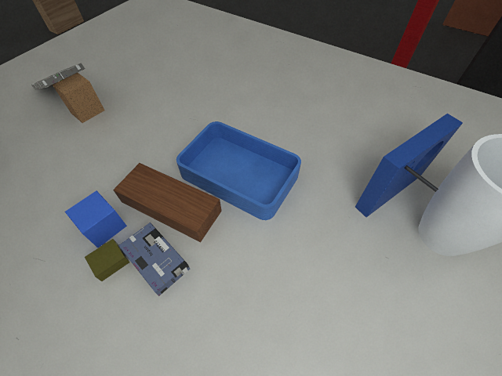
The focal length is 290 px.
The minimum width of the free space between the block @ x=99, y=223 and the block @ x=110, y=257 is 1.2cm.
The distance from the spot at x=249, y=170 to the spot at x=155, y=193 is 13.8cm.
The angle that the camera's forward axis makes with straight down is 35°.
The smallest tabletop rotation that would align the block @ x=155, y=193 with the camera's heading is 62°.
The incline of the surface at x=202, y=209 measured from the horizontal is 0°.
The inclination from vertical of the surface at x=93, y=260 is 90°.
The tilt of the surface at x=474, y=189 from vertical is 0°.
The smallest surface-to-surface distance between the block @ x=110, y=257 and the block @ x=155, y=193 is 5.0cm.
